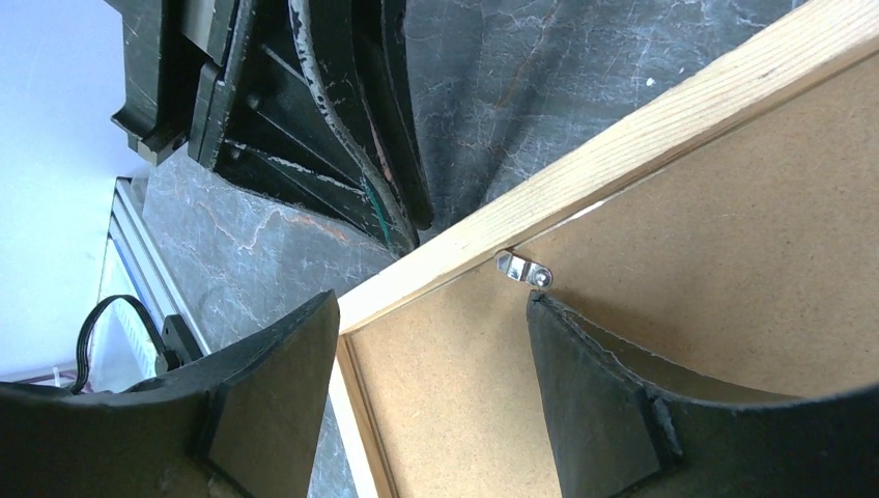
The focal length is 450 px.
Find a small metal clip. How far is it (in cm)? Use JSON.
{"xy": [522, 270], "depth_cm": 15.8}
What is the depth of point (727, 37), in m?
0.12
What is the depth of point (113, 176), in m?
0.50
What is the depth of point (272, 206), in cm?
28.6
